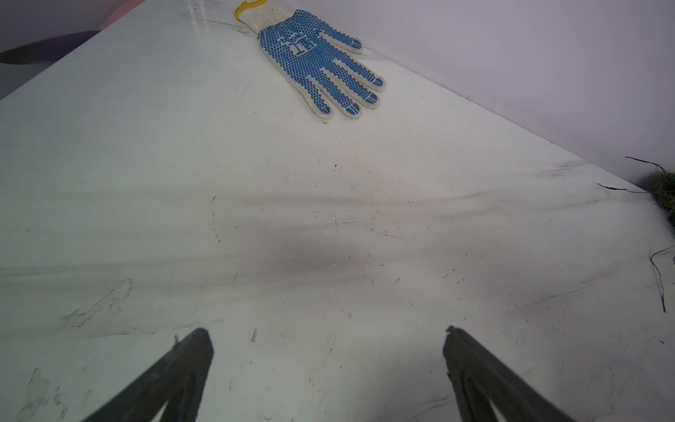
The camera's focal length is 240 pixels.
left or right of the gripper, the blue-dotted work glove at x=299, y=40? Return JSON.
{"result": "left"}

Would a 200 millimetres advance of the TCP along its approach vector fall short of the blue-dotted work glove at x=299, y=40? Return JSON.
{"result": true}

